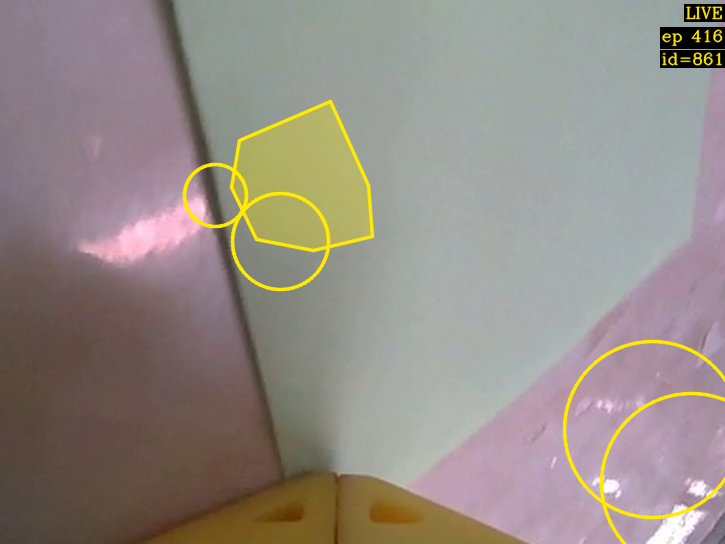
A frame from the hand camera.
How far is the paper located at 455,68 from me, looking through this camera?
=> ~84 mm.
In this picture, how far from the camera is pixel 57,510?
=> ~67 mm.
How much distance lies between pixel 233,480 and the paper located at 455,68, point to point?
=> ~52 mm.
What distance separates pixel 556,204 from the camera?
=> ~111 mm.
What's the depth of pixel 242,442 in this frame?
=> ~81 mm.
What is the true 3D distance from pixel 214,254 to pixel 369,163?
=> ~20 mm.
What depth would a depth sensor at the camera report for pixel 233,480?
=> ~82 mm.
